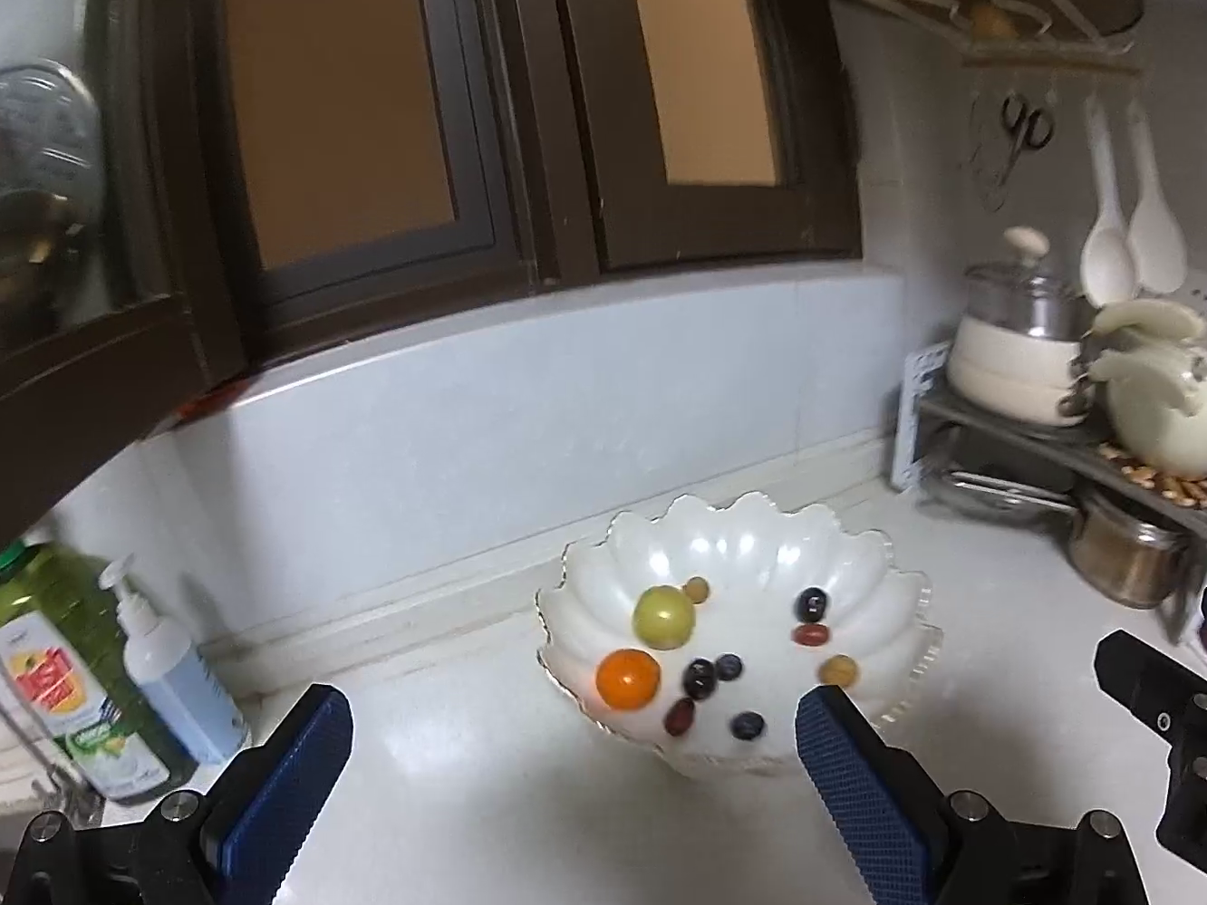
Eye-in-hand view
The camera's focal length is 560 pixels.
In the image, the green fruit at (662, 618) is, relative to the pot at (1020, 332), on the left.
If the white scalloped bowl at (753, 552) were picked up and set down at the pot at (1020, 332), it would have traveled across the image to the right.
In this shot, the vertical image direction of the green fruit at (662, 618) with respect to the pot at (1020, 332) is down.
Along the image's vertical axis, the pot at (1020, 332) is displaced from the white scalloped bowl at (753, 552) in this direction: up.
